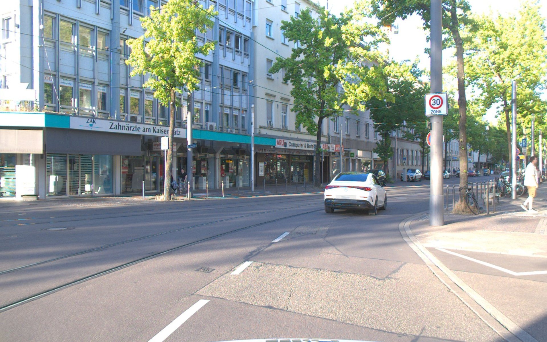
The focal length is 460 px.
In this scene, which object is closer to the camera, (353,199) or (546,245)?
(546,245)

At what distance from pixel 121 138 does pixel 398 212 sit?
1540 cm

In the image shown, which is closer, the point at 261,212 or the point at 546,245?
the point at 546,245

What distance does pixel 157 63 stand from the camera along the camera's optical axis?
24.1 meters

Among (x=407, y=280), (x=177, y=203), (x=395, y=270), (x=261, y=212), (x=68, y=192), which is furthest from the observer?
(x=68, y=192)

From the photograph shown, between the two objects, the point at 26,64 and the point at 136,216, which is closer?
the point at 136,216

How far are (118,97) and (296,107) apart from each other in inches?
640

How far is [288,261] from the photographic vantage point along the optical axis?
792 cm

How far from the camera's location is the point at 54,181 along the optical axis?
964 inches

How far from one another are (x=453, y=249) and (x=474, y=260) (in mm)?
1168

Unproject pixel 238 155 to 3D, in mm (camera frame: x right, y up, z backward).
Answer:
(-3228, 973, -37401)

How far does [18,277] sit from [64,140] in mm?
17037

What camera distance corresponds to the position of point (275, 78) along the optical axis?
42.2 metres

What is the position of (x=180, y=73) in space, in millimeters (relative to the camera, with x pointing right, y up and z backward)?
(-5146, 4738, -24197)

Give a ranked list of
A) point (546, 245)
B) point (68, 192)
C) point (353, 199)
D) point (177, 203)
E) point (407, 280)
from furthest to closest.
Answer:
point (68, 192) > point (177, 203) > point (353, 199) > point (546, 245) > point (407, 280)

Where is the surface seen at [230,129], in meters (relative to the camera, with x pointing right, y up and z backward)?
(-3.66, 2.83, -35.10)

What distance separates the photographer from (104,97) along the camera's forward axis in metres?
29.5

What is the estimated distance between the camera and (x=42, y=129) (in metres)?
22.3

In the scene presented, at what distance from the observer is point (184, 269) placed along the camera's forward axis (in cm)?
705

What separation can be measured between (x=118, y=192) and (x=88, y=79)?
6.36 m

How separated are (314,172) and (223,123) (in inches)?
389

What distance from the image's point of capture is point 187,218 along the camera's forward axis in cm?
1443

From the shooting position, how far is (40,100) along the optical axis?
907 inches
